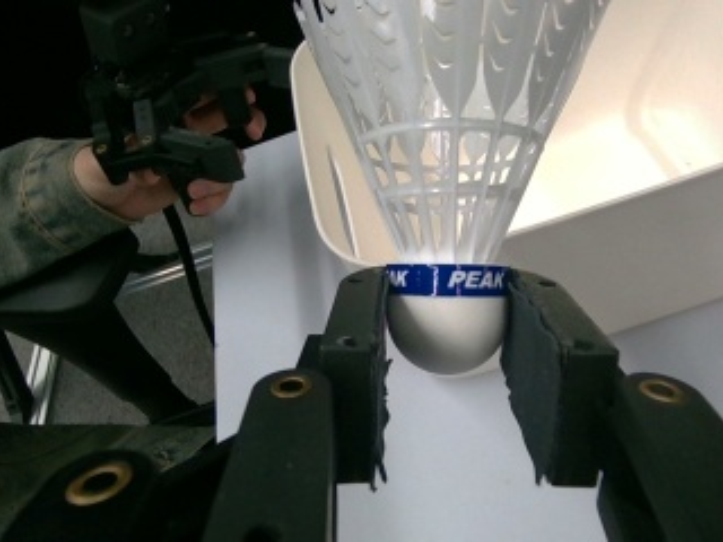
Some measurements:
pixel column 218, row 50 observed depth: 12.9 inches
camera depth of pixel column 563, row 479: 2.9 inches
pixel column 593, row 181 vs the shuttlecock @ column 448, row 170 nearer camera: The shuttlecock @ column 448, row 170
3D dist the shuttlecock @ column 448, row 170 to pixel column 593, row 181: 11.9 inches
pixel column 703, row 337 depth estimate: 10.6 inches
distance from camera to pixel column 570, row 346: 2.7 inches
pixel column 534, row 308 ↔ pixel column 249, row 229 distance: 14.3 inches
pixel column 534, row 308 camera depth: 3.2 inches
